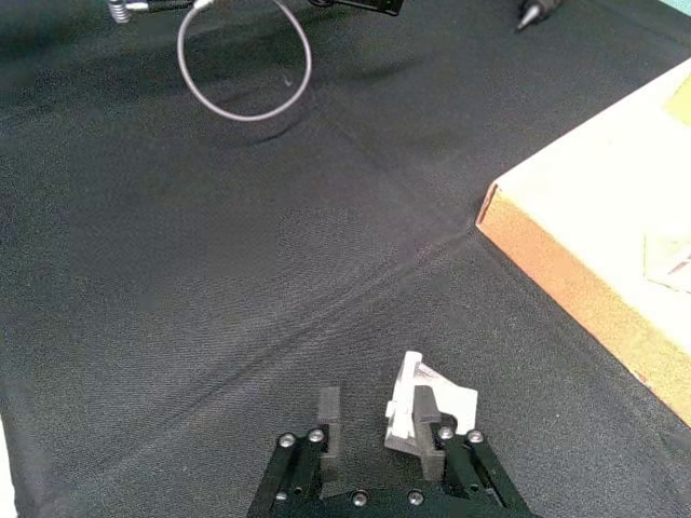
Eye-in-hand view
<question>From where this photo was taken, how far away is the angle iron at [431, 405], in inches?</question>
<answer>Maybe 6 inches.</answer>
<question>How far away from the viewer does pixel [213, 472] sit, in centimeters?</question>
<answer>Depth: 19 centimeters.</answer>
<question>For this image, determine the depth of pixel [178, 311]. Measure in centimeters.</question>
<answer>About 23 centimeters from the camera.</answer>
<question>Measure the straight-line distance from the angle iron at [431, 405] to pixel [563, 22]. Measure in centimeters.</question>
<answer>39 centimeters</answer>
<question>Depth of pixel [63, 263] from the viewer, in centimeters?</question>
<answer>It's roughly 25 centimeters from the lens.</answer>
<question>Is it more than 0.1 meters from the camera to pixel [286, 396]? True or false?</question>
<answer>true</answer>
